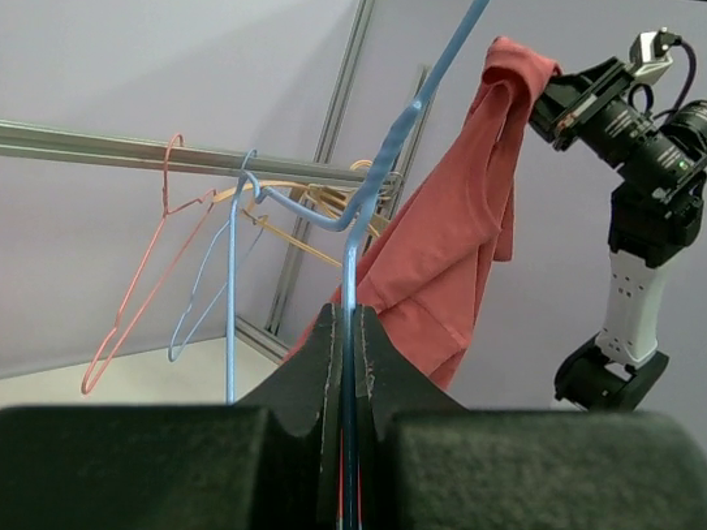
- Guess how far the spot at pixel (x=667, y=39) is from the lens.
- 20 inches.
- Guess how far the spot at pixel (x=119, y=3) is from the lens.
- 31 inches.
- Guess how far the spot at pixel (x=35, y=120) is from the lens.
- 31 inches.
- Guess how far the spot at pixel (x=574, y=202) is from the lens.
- 35 inches.
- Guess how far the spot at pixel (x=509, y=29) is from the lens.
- 37 inches.
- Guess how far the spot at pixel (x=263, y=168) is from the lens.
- 28 inches.
